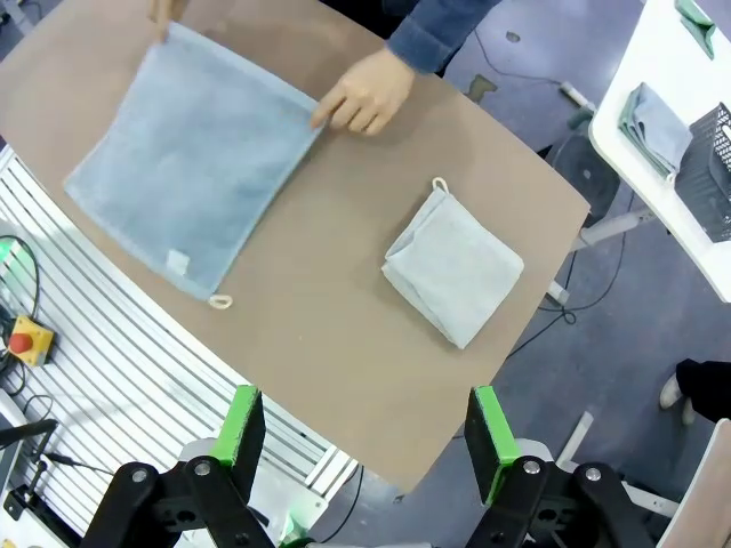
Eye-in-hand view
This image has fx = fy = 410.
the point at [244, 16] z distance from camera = 64.0 centimeters.
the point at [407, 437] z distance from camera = 58.1 centimeters.
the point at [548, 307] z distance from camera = 160.4 centimeters.
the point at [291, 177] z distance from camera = 60.8 centimeters.
